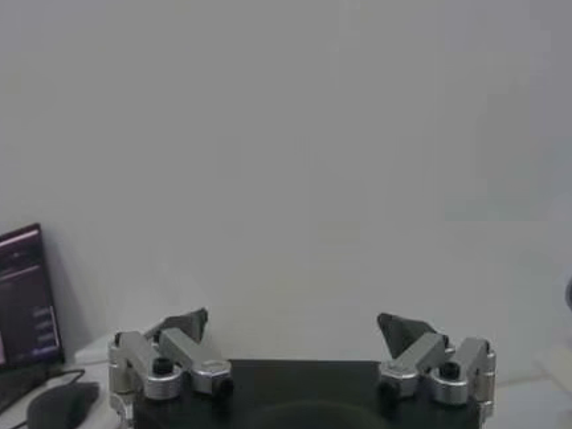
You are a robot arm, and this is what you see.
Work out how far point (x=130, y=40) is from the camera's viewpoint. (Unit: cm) The estimated depth of point (x=130, y=40) from the camera is 70.8 cm.
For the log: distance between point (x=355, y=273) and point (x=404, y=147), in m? From point (x=355, y=273) to point (x=404, y=147) it is 0.202 m.
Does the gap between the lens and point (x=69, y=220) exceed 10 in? Yes
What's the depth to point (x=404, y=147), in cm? Along the camera's viewing axis, point (x=404, y=147) is 63.7 cm out.
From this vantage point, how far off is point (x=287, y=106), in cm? From the lens, point (x=287, y=106) is about 66.6 cm away.
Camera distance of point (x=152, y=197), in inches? From the lens, point (x=152, y=197) is about 28.7 in away.
